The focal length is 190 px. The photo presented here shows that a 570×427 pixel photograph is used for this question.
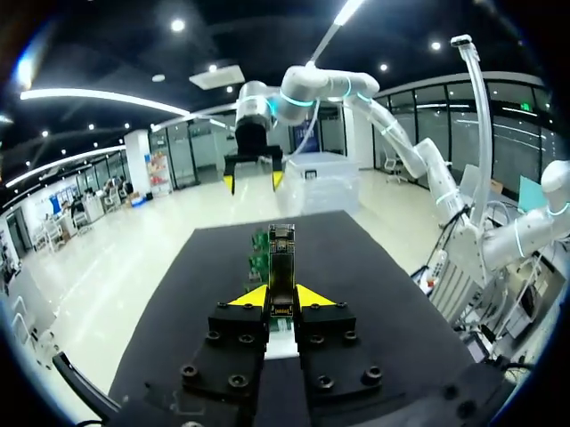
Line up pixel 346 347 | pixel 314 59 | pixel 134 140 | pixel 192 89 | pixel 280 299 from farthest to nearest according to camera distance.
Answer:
pixel 134 140 → pixel 192 89 → pixel 314 59 → pixel 280 299 → pixel 346 347

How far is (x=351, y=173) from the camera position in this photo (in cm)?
239.9

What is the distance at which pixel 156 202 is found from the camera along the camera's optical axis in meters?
4.480

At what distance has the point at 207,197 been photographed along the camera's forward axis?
13.827ft

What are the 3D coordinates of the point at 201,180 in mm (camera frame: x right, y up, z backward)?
(-2629, 1127, -5287)

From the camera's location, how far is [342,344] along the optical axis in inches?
2.54

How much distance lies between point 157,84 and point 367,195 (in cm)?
474.3

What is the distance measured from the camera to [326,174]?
7.731 feet

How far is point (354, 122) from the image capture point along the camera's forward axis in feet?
15.079

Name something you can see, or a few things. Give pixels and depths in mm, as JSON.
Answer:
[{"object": "module", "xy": [282, 258], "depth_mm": 122}]

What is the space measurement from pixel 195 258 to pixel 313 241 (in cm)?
40.5

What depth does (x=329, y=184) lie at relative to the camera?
7.866 ft

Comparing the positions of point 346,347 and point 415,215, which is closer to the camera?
point 346,347

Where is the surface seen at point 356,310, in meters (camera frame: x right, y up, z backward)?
(0.145, -0.194, -0.336)

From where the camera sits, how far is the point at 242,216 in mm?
2934

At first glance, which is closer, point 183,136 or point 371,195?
point 371,195

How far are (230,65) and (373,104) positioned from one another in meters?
3.224

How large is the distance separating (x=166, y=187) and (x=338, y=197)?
5.243 meters
